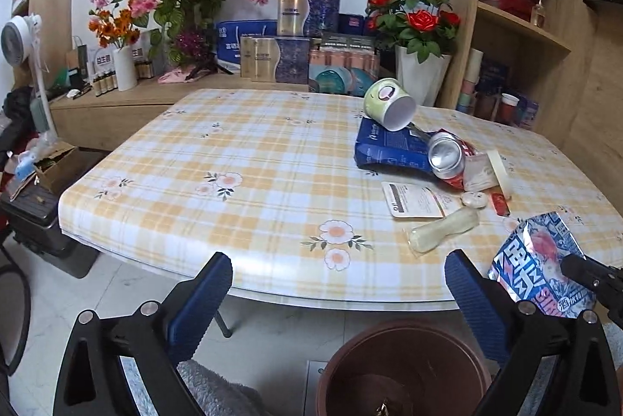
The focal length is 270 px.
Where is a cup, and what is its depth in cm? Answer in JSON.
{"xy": [389, 105], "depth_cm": 40.8}
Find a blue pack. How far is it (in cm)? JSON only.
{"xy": [525, 264], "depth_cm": 17.4}
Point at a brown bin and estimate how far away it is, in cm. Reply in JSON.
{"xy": [411, 363], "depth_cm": 42.3}
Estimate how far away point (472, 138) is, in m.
0.58
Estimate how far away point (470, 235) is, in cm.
31.0
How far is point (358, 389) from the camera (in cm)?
42.9
